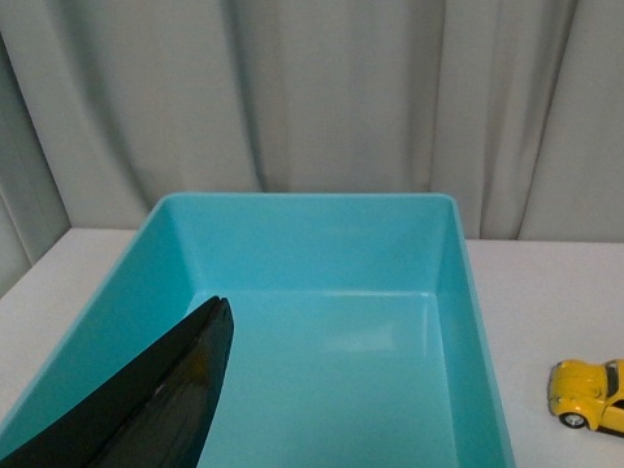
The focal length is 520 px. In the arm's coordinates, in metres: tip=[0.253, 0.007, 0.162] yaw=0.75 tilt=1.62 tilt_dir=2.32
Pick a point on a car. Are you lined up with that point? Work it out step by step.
Car: at (618, 411)
Where the gripper would land, going straight down: below the image
Gap right in the image ≈ 0.149 m
Gap up in the image ≈ 0.152 m
Image right, in the arm's axes = (cos(yaw), sin(yaw)) = (cos(0.75), sin(0.75)) = (0.732, 0.682)
Image up, in the arm's axes = (-sin(yaw), cos(yaw)) = (-0.682, 0.732)
Move = gap right * image right + gap up * image up = 0.149 * (0.732, 0.682) + 0.152 * (-0.682, 0.732) = (0.005, 0.213) m
New position = tip + move = (0.253, 0.007) + (0.005, 0.213) = (0.258, 0.220) m
Length of the move = sqrt(0.005^2 + 0.213^2) = 0.213 m
Lined up (within 0.02 m)? 0.213 >= 0.02, so no
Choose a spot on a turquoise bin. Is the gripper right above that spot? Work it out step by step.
Turquoise bin: at (362, 391)
Where the gripper would land, going straight down: below the image
Gap right in the image ≈ -0.020 m
Gap up in the image ≈ 0.188 m
Image right, in the arm's axes = (cos(yaw), sin(yaw)) = (cos(0.75), sin(0.75)) = (0.732, 0.682)
Image up, in the arm's axes = (-sin(yaw), cos(yaw)) = (-0.682, 0.732)
Move = gap right * image right + gap up * image up = -0.020 * (0.732, 0.682) + 0.188 * (-0.682, 0.732) = (-0.143, 0.124) m
New position = tip + move = (0.253, 0.007) + (-0.143, 0.124) = (0.110, 0.131) m
Length of the move = sqrt((-0.143)^2 + 0.124^2) = 0.189 m
Lined up (within 0.02 m)? 0.189 >= 0.02, so no
